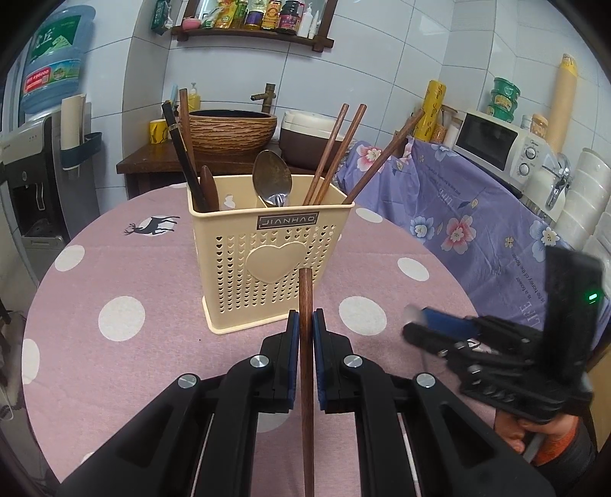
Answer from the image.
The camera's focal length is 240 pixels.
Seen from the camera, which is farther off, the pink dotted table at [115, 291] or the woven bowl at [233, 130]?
the woven bowl

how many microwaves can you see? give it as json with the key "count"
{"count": 1}

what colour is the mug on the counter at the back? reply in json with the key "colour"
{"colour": "yellow"}

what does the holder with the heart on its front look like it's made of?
it looks like it's made of plastic.

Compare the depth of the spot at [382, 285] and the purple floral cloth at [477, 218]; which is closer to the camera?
the spot at [382, 285]

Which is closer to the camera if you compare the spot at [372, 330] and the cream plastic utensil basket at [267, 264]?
the cream plastic utensil basket at [267, 264]

